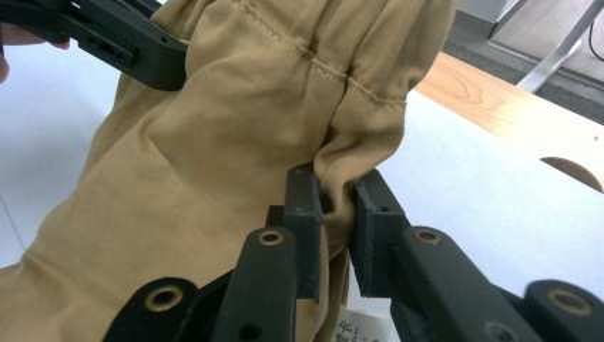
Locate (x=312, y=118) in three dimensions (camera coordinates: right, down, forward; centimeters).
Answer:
(0.4, -1.6, 9.5)

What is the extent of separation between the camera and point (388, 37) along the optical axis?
0.083 m

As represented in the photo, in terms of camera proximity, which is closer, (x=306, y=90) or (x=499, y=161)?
(x=306, y=90)

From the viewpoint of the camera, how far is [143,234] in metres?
0.119

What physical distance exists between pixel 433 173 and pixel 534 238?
0.238ft

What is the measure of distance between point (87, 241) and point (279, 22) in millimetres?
116

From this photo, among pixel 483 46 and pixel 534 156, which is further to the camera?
pixel 483 46

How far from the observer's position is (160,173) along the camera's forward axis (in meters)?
0.116

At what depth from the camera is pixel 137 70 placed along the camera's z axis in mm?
121

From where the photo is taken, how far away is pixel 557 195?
0.692 ft

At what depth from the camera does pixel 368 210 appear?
0.082 meters

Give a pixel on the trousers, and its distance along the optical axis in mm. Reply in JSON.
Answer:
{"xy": [214, 143], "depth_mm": 103}

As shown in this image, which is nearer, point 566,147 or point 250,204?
point 250,204

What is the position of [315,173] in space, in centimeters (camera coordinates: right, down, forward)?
(0.5, 0.0, 9.8)

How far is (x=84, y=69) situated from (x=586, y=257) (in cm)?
43.6

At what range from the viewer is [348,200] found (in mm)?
94

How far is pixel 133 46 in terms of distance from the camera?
0.116 metres

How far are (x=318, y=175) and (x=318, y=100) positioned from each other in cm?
2.3
